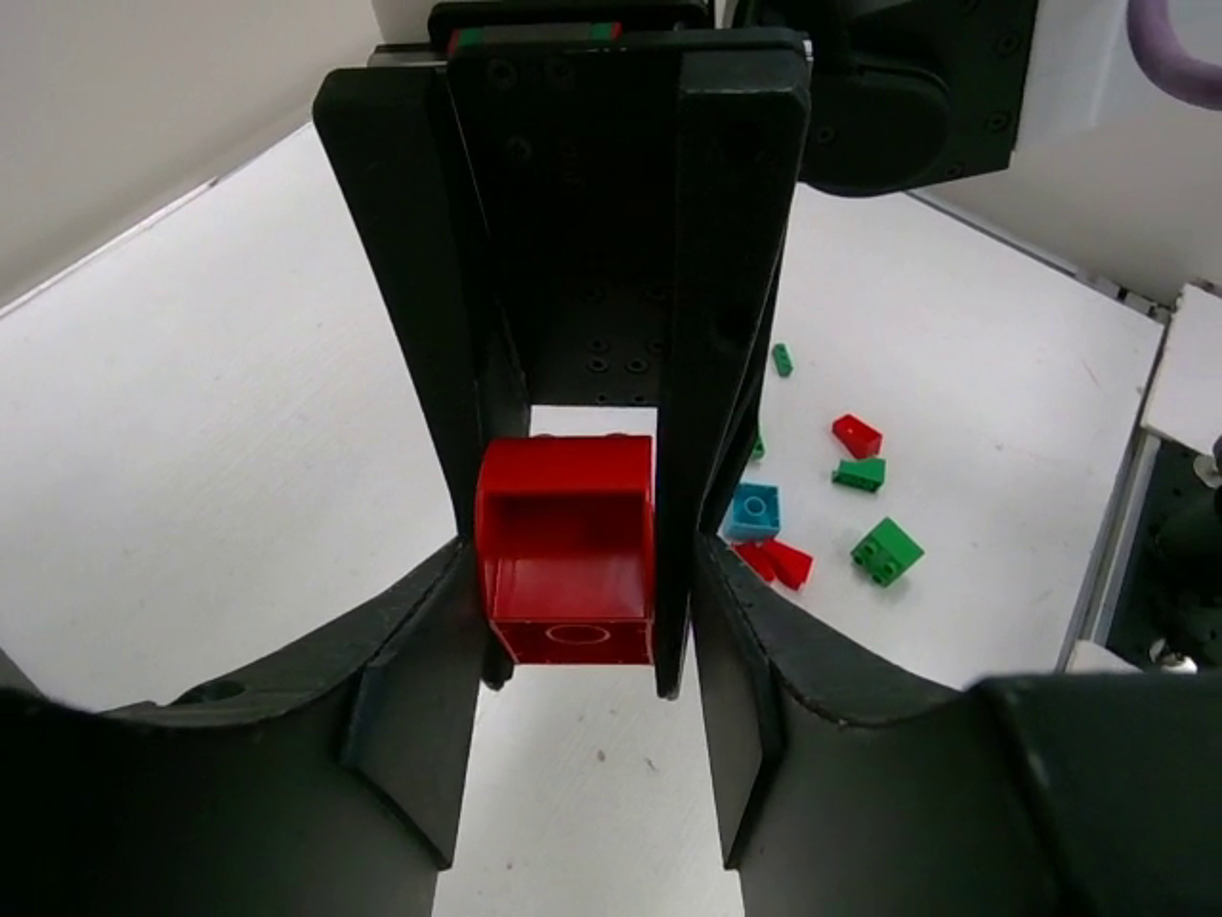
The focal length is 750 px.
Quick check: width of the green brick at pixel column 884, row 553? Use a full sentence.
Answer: The estimated width of the green brick at pixel column 884, row 553 is 3.4 centimetres.
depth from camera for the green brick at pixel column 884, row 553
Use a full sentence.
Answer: The range from the camera to the green brick at pixel column 884, row 553 is 45.8 centimetres.
